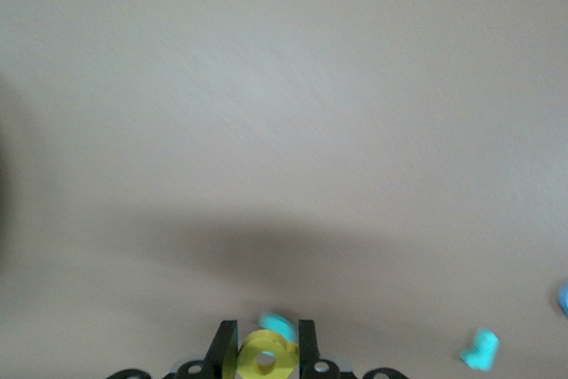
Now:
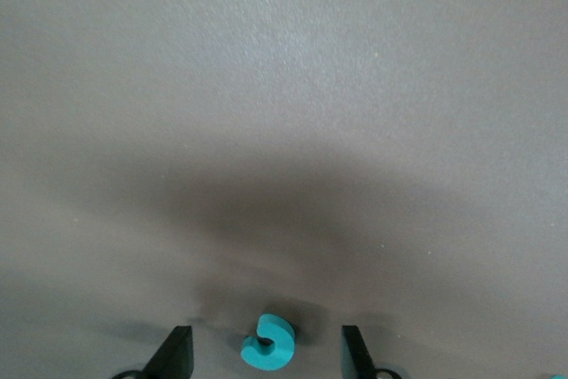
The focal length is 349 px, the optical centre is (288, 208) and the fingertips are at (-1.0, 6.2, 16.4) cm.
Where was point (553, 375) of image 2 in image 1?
[478, 328]
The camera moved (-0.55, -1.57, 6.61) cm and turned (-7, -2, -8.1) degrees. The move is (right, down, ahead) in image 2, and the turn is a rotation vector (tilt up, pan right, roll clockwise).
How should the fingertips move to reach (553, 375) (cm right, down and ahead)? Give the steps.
Match in image 1: (478, 328)
Lens distortion: small
With the camera's turn undone = (478, 328) rotated by (7, 2, 8.1) degrees = (471, 309)
Parallax in x = 471 - 553 = -82 px
Pixels from centre = 471 - 288 = 183 px
Depth = (focal length * move right - pixels from centre * move ahead) / parallax = (349 * (-0.55) - 183 * 6.61) / (-82) = (-191.95 - 1209.63) / (-82) = -1401.58 / (-82) = 17.1 cm
Right of the camera ~ 13.1 cm
Down from the camera ~ 8.3 cm
From the fingertips = (right, down, depth) - fingertips = (13.1, 8.3, 17.1) - (-1.0, 6.2, 16.4) = (14.1, 2.1, 0.7) cm
Is that point where the fingertips would close? no
